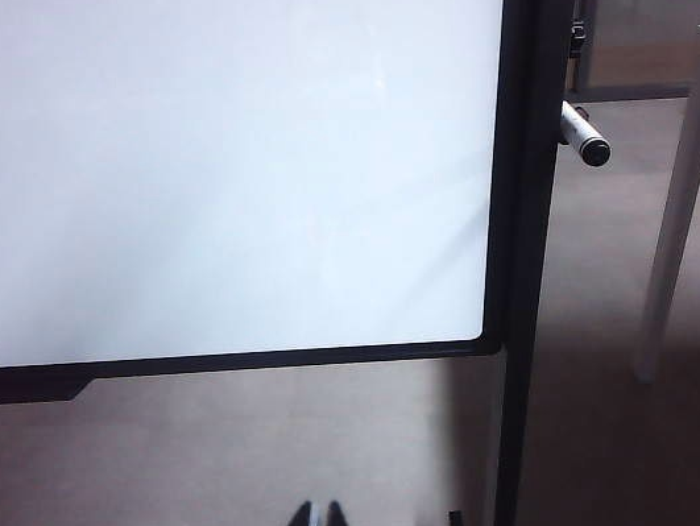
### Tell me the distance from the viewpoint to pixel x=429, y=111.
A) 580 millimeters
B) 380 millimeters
B

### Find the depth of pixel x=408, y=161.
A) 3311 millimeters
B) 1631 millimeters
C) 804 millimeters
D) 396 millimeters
D

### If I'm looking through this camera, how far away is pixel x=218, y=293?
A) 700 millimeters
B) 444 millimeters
B

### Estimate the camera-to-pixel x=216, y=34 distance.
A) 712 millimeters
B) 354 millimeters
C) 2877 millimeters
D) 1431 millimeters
B

